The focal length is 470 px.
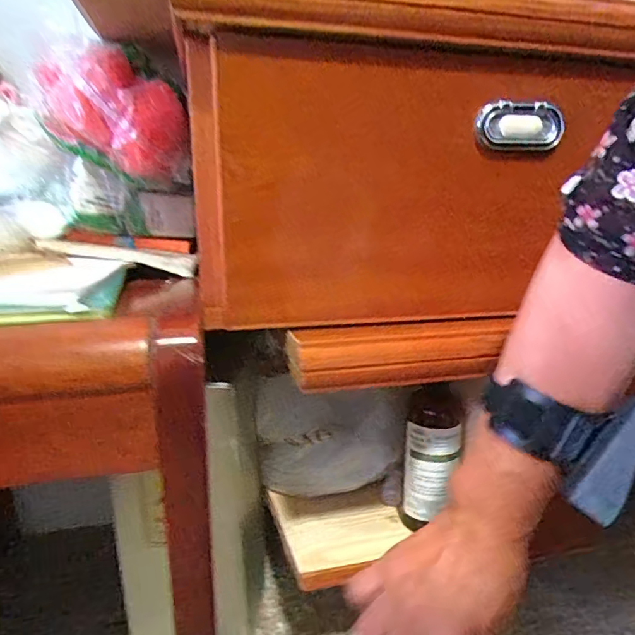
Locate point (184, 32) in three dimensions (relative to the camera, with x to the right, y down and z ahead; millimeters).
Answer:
(-88, -189, 314)

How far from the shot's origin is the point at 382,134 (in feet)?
1.174

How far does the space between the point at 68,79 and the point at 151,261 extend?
17.6 cm

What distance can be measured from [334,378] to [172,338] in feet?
0.392

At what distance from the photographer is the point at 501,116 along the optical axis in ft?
1.180

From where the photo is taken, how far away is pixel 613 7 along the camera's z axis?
13.66 inches

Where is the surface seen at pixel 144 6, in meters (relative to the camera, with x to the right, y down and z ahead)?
(-0.131, -0.237, 0.361)

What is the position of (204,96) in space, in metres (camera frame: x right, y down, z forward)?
(-0.077, -0.150, 0.322)

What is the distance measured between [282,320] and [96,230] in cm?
23.7

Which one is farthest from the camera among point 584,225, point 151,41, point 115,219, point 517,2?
point 115,219

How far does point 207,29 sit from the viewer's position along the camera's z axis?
30.7 centimetres

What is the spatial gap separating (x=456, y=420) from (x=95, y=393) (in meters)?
0.316

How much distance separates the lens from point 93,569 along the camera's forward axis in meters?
0.557

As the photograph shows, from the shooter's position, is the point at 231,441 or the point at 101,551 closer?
the point at 231,441

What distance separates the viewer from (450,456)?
1.494 ft

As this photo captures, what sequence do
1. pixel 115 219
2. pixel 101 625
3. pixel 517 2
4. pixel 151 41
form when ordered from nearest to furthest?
pixel 517 2
pixel 151 41
pixel 115 219
pixel 101 625

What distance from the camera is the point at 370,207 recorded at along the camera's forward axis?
15.00 inches

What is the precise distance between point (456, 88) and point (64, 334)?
323 mm

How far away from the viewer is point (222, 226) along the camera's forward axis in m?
0.338

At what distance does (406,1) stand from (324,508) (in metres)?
0.470

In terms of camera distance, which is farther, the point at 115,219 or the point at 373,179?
the point at 115,219

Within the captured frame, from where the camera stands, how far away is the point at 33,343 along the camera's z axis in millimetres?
286

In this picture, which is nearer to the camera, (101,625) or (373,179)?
(373,179)
